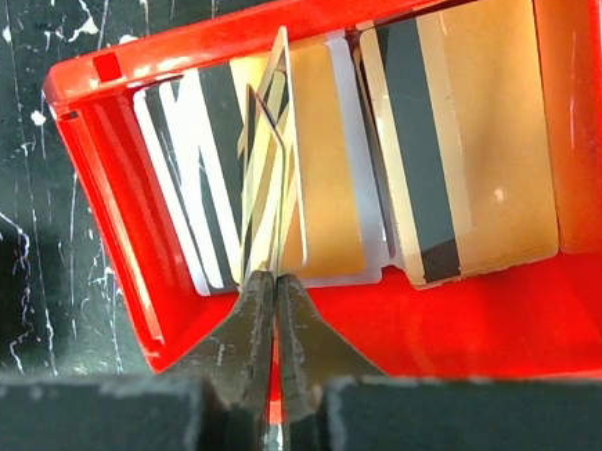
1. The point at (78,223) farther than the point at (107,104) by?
0.065 metres.
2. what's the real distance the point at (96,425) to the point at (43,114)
0.233 metres.
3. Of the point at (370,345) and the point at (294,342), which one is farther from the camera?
The point at (370,345).
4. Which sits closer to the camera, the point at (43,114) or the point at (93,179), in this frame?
The point at (93,179).
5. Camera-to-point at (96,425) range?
0.032 metres.
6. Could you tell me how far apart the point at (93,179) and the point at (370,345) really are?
0.112 metres.
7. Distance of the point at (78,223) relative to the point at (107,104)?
0.086 metres.
